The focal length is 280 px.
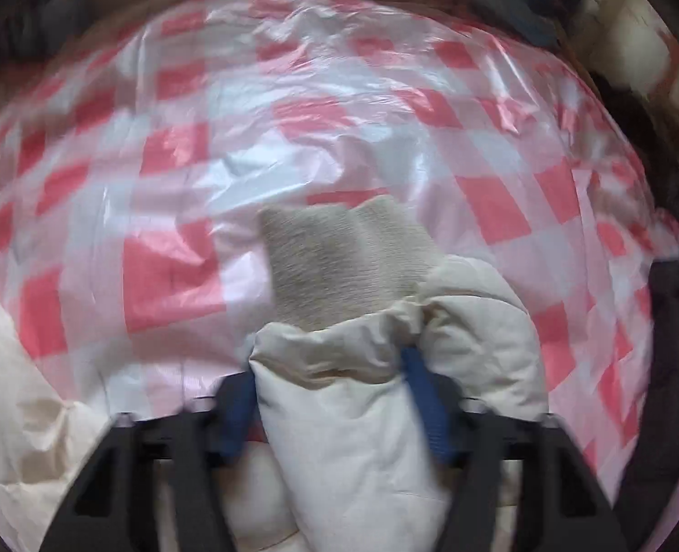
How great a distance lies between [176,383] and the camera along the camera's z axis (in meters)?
0.111

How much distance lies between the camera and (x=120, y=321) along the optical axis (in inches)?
4.49

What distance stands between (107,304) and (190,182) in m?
0.094

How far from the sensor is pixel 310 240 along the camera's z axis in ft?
0.479

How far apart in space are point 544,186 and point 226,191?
0.891 feet

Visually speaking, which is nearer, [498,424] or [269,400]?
[498,424]

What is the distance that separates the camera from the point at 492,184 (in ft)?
0.634

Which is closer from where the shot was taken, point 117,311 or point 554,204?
point 117,311

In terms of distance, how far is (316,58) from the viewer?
23.4cm

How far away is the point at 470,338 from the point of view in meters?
0.106

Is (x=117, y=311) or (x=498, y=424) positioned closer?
(x=498, y=424)

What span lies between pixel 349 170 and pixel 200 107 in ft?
0.504

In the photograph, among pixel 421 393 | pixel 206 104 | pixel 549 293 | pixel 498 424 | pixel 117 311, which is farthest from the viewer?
pixel 206 104

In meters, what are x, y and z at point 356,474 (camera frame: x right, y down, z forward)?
(0.007, 0.072, 0.083)

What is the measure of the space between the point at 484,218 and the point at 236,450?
0.646 feet

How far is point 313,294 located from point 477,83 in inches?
12.49

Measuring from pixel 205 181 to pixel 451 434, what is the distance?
0.186m

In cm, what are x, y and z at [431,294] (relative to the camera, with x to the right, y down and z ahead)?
(4.1, 0.8, 11.8)

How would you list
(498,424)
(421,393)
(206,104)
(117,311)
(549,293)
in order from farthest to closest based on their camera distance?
(206,104), (549,293), (117,311), (421,393), (498,424)

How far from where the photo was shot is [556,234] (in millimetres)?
185

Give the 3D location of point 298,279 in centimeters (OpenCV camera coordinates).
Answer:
(-2.0, 0.2, 13.7)

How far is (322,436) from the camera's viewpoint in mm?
93

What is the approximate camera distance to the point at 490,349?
10.3 centimetres
